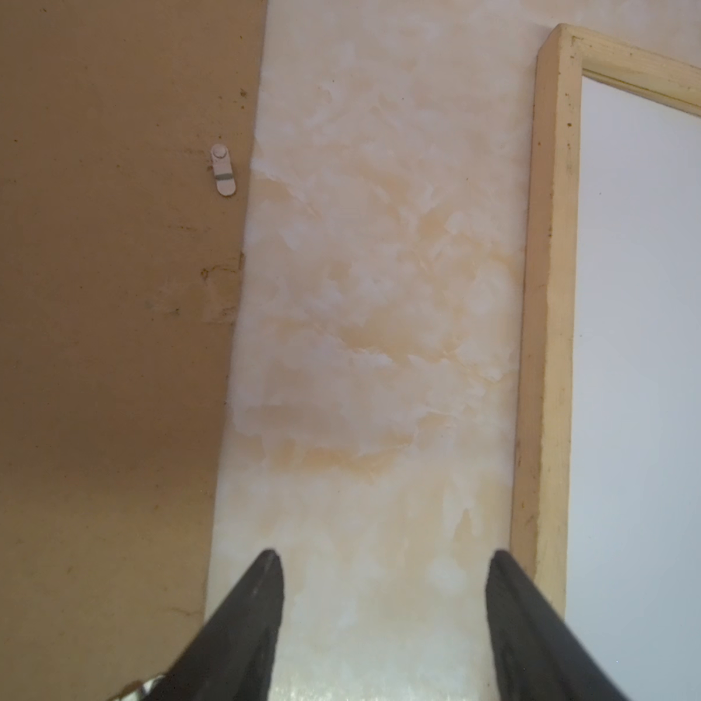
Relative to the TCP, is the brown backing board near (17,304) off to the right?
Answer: no
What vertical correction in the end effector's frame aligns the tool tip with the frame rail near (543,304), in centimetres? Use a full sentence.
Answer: In the gripper's frame, the vertical correction needed to align with the frame rail near (543,304) is 2.3 centimetres up.
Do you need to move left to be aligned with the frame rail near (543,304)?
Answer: no
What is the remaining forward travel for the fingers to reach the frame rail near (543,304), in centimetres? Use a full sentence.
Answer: The gripper's remaining advance to be level with the frame rail near (543,304) is 11.0 centimetres.
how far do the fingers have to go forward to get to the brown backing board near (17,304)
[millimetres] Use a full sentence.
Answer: Along the tool axis, the brown backing board near (17,304) sits beyond the tool tip by 83 millimetres.
